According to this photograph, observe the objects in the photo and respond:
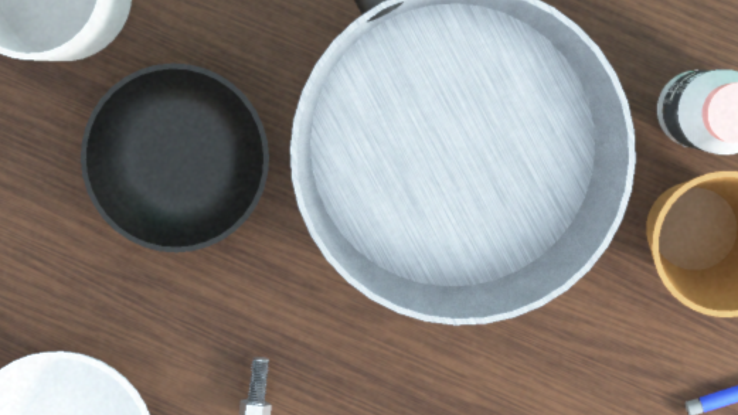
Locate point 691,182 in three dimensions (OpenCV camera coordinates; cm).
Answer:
(16.3, -1.3, 71.5)

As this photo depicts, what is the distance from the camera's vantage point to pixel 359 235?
790 millimetres

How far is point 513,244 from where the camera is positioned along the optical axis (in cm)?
79.0

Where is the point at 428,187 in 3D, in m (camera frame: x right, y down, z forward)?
(0.033, -0.011, 0.787)

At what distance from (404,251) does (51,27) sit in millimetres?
237

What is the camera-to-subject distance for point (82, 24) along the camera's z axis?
2.559 ft

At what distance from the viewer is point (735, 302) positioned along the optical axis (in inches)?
28.82

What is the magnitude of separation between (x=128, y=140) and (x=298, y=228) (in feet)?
0.36

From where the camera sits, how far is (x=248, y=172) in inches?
30.58

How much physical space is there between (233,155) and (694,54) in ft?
0.86

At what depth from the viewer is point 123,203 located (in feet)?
2.56

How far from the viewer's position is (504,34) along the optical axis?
0.78 metres

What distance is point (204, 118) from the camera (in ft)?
2.57
